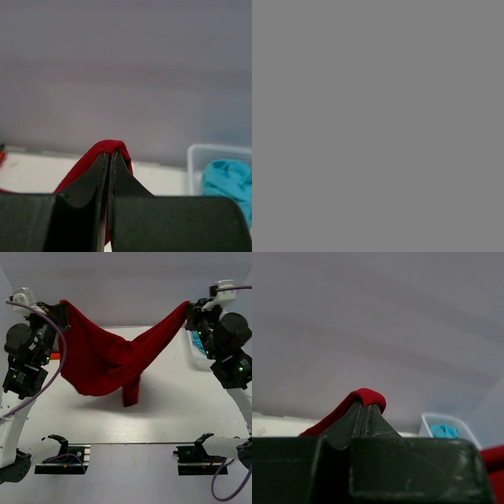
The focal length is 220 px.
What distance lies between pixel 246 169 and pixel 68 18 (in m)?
0.658

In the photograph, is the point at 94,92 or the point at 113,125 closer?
the point at 94,92

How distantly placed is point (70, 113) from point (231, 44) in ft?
1.619

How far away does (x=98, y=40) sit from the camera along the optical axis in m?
0.549

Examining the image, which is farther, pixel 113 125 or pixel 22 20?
pixel 113 125

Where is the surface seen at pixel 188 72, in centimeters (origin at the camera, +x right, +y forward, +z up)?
(16.0, 57.2, 13.7)

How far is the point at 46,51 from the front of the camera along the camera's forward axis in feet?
1.930

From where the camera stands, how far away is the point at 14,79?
66.2 centimetres

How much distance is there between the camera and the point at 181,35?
1.689 feet

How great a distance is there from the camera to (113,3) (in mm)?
491

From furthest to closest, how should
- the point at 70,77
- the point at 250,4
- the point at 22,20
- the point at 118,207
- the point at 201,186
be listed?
the point at 201,186 → the point at 70,77 → the point at 22,20 → the point at 250,4 → the point at 118,207

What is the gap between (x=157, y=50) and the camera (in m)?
0.546

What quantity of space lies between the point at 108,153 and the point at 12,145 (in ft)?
2.834

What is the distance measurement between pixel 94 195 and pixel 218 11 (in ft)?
1.715

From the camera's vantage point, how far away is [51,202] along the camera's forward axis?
0.034 metres

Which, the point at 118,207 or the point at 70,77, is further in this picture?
the point at 70,77

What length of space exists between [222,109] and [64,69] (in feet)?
1.512

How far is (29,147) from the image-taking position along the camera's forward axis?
862 millimetres

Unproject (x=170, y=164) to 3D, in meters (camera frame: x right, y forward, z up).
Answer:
(0.164, 0.806, -0.140)

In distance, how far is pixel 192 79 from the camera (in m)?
0.582

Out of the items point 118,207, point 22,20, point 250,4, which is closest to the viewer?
point 118,207

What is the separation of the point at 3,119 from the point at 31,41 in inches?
13.66

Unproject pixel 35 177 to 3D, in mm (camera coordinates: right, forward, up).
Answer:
(-321, 764, -181)
